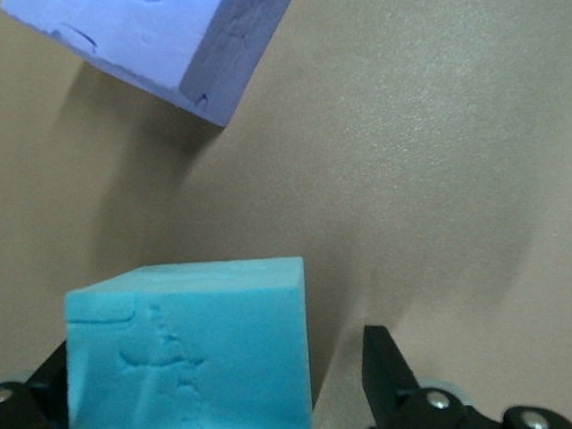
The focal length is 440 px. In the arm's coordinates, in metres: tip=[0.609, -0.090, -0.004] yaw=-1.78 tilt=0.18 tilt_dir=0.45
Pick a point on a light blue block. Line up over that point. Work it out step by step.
Light blue block: at (186, 353)
Spot straight below the gripper: (234, 348)
Offset right in the image ≈ -0.002 m
Offset up in the image ≈ 0.017 m
Image right, in the arm's axes = (cos(yaw), sin(yaw)) = (cos(-1.78), sin(-1.78)) = (-0.208, -0.978)
Image up, in the arm's axes = (-sin(yaw), cos(yaw)) = (0.978, -0.208)
Move = offset right × image right + offset up × image up = -0.002 × (-0.208, -0.978) + 0.017 × (0.978, -0.208) = (0.017, -0.002) m
Target = tip + move = (0.609, -0.090) + (0.017, -0.002) = (0.626, -0.092) m
Length of the move = √(0.017² + (-0.002)²) = 0.017 m
Already lined up (within 0.02 m)? 0.017 < 0.02, so yes
